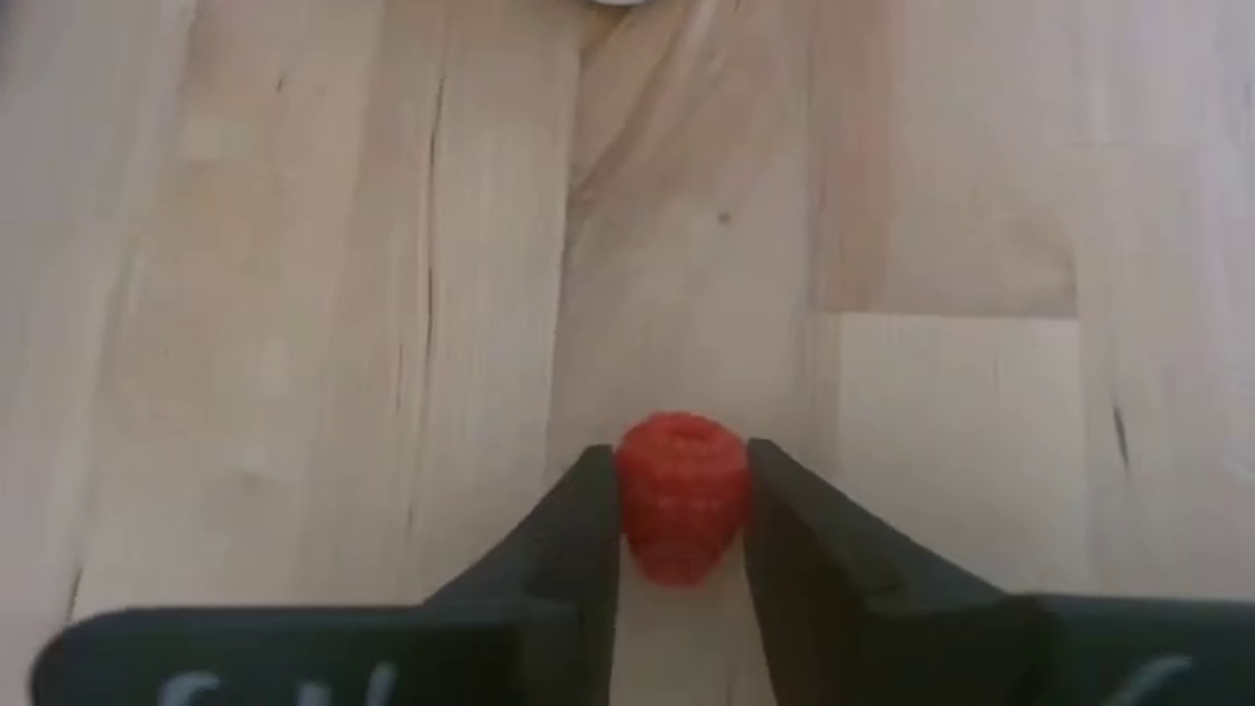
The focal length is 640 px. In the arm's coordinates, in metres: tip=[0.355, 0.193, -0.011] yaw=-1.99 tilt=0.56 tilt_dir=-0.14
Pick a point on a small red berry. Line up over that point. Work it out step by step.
Small red berry: at (683, 489)
Spot straight below the gripper: (683, 465)
Error right in the picture ≈ 0.002 m
Error up in the picture ≈ -0.004 m
Picture right, in the arm's axes = (cos(yaw), sin(yaw)) = (cos(-1.99), sin(-1.99)) = (-0.407, -0.913)
Picture up, in the arm's axes = (-sin(yaw), cos(yaw)) = (0.913, -0.407)
Move = error right · picture right + error up · picture up = 0.002 · (-0.407, -0.913) + (-0.004) · (0.913, -0.407) = (-0.004, 0.000) m
Goal = tip + move = (0.355, 0.193) + (-0.004, 0.000) = (0.351, 0.193) m
Length of the move = √((-0.004)² + 0.000²) = 0.004 m
Already lined up (within 0.02 m)? 0.004 < 0.02, so yes
